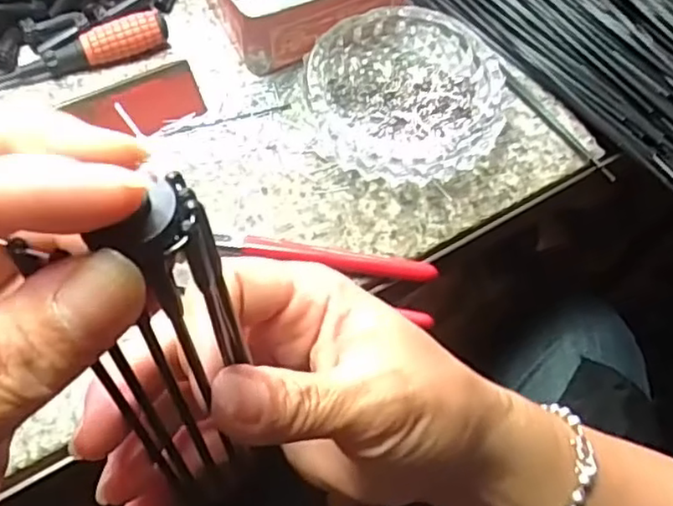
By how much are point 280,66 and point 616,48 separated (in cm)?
21.8

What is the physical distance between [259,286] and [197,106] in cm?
25.2

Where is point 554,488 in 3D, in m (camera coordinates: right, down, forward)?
(0.079, 0.085, 0.239)

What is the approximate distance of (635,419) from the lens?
1.681 feet

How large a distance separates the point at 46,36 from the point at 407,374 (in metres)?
0.365

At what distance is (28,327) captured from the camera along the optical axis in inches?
4.59

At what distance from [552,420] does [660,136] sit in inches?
9.79

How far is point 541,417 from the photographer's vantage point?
0.790ft

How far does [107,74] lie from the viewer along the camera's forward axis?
43.8 centimetres

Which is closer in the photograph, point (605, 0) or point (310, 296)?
point (310, 296)

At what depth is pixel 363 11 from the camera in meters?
0.430

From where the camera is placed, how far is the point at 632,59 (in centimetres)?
43.1

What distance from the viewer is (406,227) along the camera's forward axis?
0.392 m

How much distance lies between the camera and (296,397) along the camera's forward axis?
17.4 centimetres

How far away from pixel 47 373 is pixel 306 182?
29.5 cm

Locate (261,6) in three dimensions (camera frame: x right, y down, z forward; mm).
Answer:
(-45, -147, 400)

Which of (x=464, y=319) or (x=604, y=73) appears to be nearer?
(x=604, y=73)

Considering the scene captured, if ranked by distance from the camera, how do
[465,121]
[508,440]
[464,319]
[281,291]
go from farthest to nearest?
[464,319] > [465,121] > [508,440] > [281,291]

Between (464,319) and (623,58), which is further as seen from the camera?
(464,319)

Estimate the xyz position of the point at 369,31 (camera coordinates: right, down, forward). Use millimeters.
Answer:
(22, -145, 440)

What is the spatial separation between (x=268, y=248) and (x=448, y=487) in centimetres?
17.9

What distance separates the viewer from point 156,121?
0.412m

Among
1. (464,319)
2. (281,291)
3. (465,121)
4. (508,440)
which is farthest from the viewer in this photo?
(464,319)
